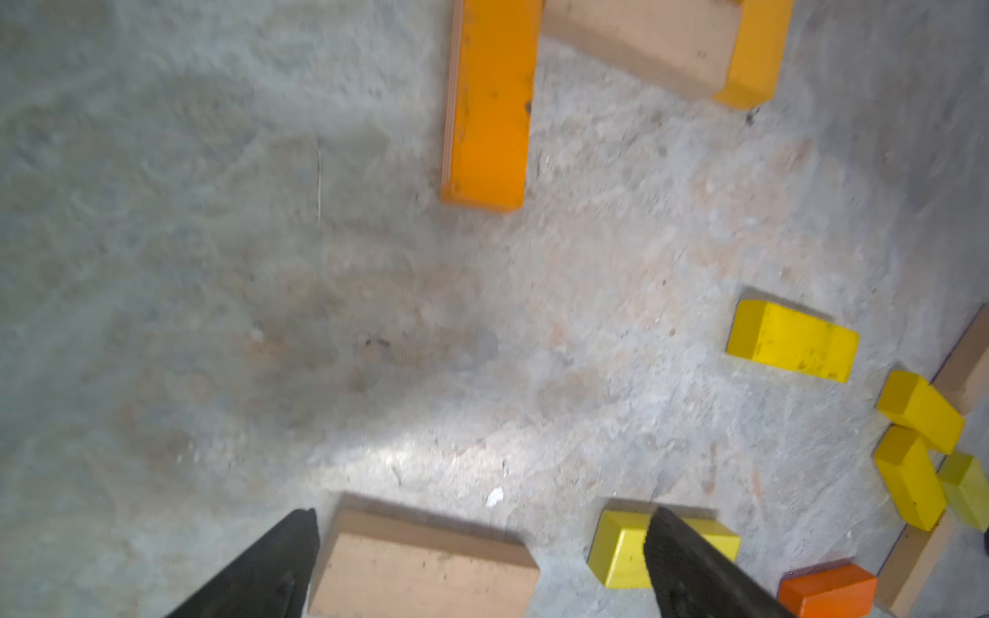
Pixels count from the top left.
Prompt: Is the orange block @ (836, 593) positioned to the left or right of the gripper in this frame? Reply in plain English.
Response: From the hand's current position, the orange block @ (836, 593) is to the right.

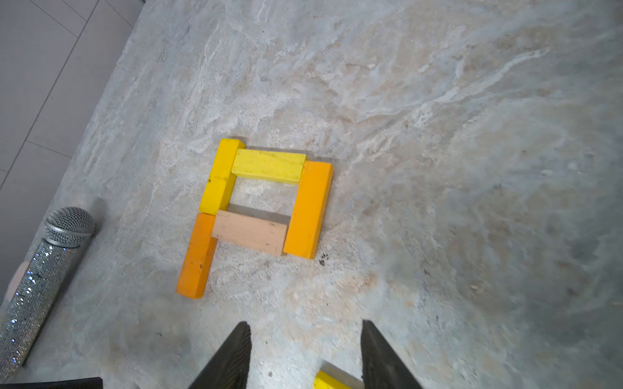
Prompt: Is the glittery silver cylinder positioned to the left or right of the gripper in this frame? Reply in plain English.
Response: From the hand's current position, the glittery silver cylinder is to the left.

